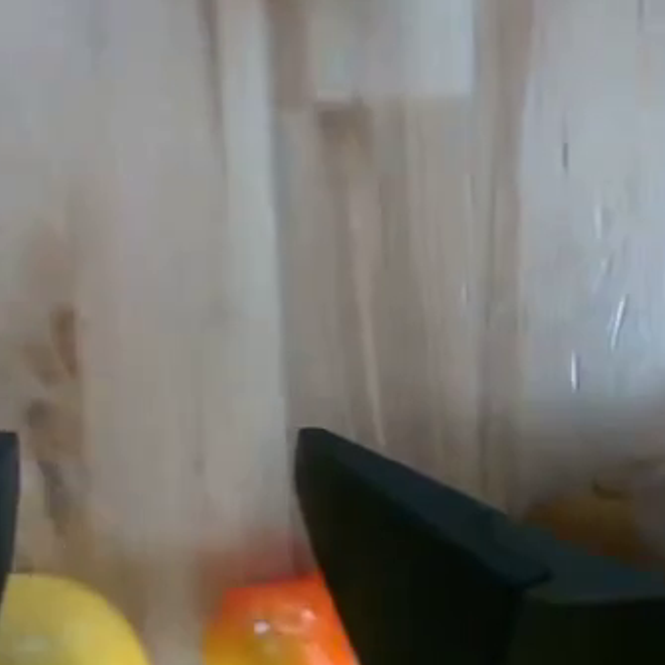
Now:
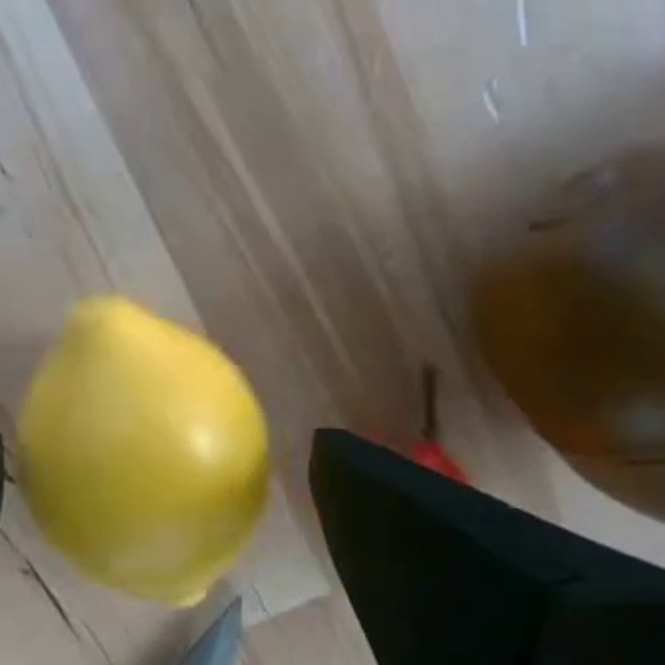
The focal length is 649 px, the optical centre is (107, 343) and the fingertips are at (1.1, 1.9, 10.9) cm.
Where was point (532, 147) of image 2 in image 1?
[595, 421]
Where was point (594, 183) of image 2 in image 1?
[651, 474]
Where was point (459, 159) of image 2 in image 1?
[537, 406]
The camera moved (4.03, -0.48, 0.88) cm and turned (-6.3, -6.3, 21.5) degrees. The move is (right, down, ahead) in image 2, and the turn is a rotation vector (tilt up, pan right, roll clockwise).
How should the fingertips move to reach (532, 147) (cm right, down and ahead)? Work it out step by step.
In image 1: (595, 421)
Lens distortion: small
Without the rotation = (595, 421) rotated by (6.3, 6.3, -21.5) degrees = (701, 137)
Parallax in x = 701 - 532 = 169 px
Pixels from centre = 701 - 107 = 594 px
Depth = (focal length * move right - pixels from centre * move ahead) / parallax = (649 * 4.03 - 594 * 0.88) / 169 = (2615.47 - 522.72) / 169 = 2092.75 / 169 = 12.4 cm
Right of the camera = (x - centre x) * depth / focal length = (532 - 107) * 12.4 / 649 = 8.1 cm
Down from the camera = (y - centre y) * depth / focal length = (147 - 343) * 12.4 / 649 = -3.7 cm
From the fingertips = (right, down, depth) - fingertips = (8.1, -3.7, 12.4) - (1.1, 1.9, 10.9) = (7.0, -5.6, 1.5) cm
Would closing now pinch that exact spot? no
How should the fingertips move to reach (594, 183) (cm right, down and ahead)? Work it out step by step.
In image 1: (651, 474)
Lens distortion: small
Without the rotation = (651, 474) rotated by (6.3, 6.3, -21.5) degrees = (783, 169)
Parallax in x = 783 - 594 = 189 px
Pixels from centre = 783 - 107 = 676 px
Depth = (focal length * move right - pixels from centre * move ahead) / parallax = (649 * 4.03 - 676 * 0.88) / 189 = (2615.47 - 594.88) / 189 = 2020.59 / 189 = 10.7 cm
Right of the camera = (x - centre x) * depth / focal length = (594 - 107) * 10.7 / 649 = 8.0 cm
Down from the camera = (y - centre y) * depth / focal length = (183 - 343) * 10.7 / 649 = -2.6 cm
From the fingertips = (right, down, depth) - fingertips = (8.0, -2.6, 10.7) - (1.1, 1.9, 10.9) = (6.9, -4.5, -0.2) cm
Would closing now pinch that exact spot? no
